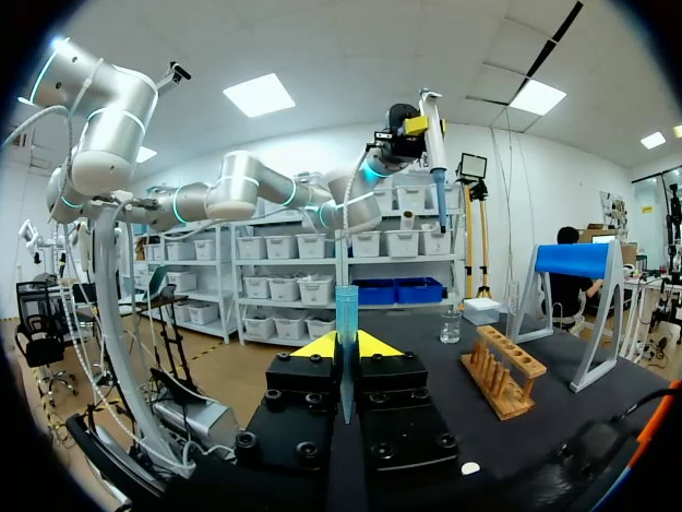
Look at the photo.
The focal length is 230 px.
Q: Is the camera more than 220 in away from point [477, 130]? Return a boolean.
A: False
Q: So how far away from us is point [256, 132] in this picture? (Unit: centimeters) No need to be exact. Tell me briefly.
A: Looking through the camera, point [256, 132] is about 265 cm away.
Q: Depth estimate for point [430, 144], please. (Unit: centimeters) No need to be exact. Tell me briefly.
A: Along the camera's viewing axis, point [430, 144] is 29 cm out.
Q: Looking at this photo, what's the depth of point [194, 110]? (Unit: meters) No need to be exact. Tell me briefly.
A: Point [194, 110] has a depth from the camera of 1.85 m.
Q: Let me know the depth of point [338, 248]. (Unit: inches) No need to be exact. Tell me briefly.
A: Point [338, 248] appears at a camera distance of 83 in.
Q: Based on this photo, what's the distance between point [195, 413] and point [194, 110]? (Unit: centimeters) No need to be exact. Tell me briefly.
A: distance from point [195, 413] to point [194, 110] is roughly 282 cm
